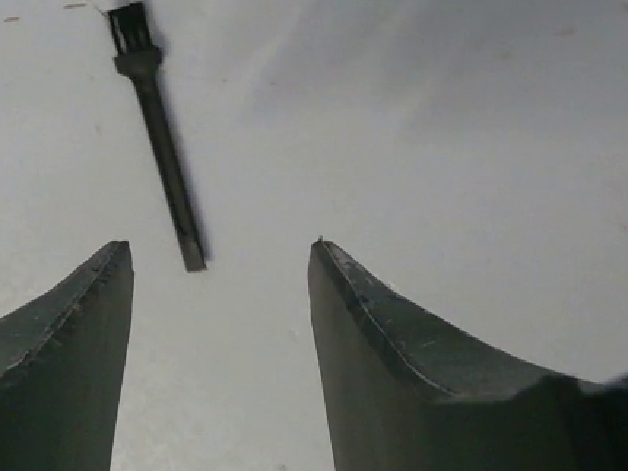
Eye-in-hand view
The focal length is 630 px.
[request] Compute the depth of the thin stick seen at (161, 140) in camera coordinates.
(1) 25 cm
(2) 18 cm
[reply] 2
[request] does the gripper need to shift right to line up with the thin stick seen at (161, 140)
(1) Yes
(2) No
[reply] 2
